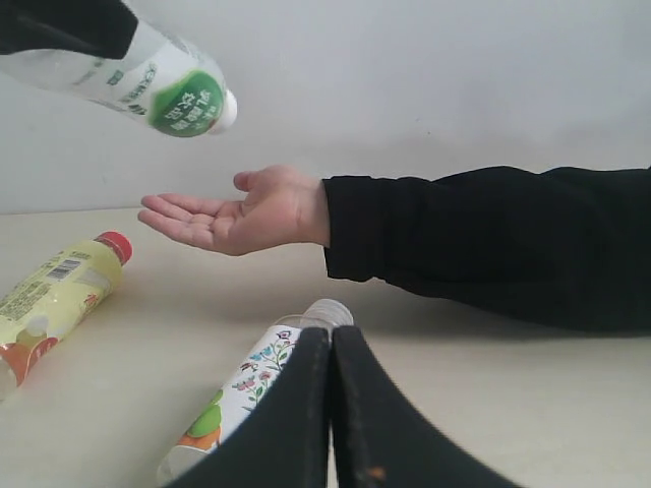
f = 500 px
Could you check which is nearer to the camera, the black sleeve at 489,244 or the spot at pixel 545,160?
Answer: The black sleeve at 489,244
From the camera, how far is the spot at pixel 467,71? (Unit: m)
Answer: About 0.628 meters
depth of the spot at pixel 382,85
(Unit: m)
Answer: About 0.641 meters
